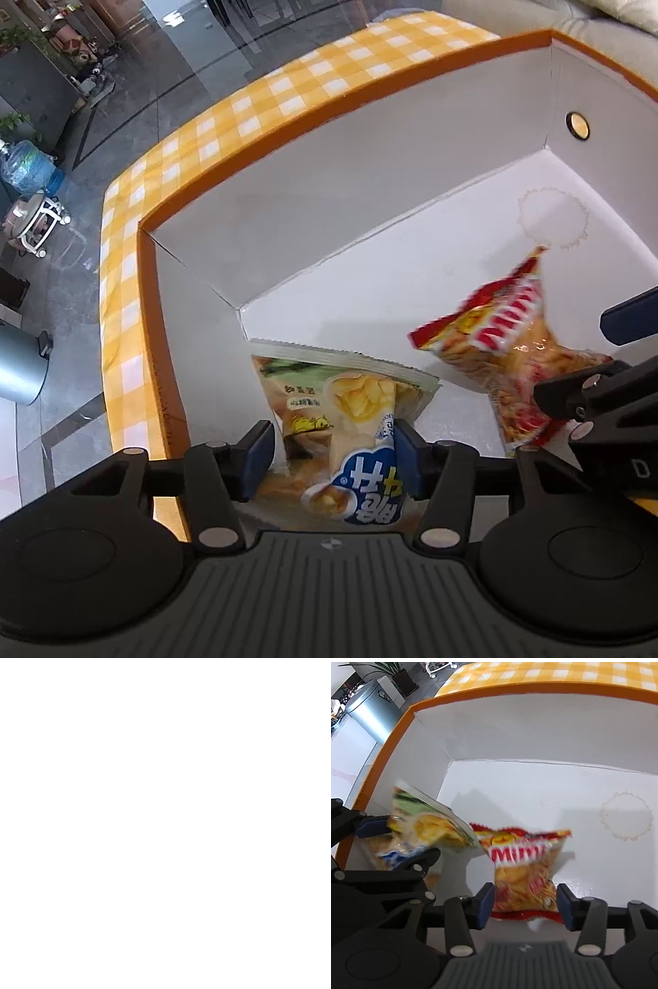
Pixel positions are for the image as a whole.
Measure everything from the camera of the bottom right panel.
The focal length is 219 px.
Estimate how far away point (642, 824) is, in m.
0.21
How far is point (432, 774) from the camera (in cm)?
25.5
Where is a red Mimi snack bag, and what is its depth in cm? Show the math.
Pixel: (526, 873)
Edge pixels: (516, 912), (521, 828)
Size in the image = sqrt((521 - 516)^2 + (912 - 828)^2) = 84 px
True size: about 6.7 cm
Depth = focal length * true size / size in the image = 219 * 6.7 / 84 = 17.5 cm
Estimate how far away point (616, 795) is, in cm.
22.4
